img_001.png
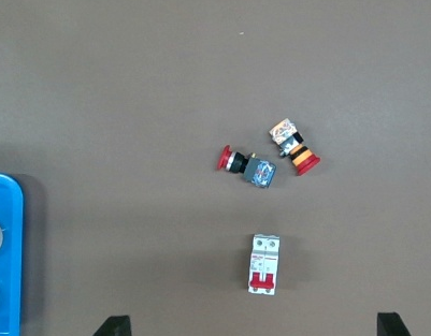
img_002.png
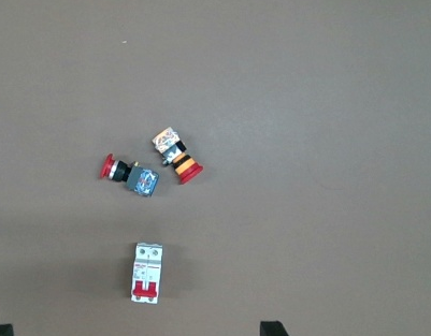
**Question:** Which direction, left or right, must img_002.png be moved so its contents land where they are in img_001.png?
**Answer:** right

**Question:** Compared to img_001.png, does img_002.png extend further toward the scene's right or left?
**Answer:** right

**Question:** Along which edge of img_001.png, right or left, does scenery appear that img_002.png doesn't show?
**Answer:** left

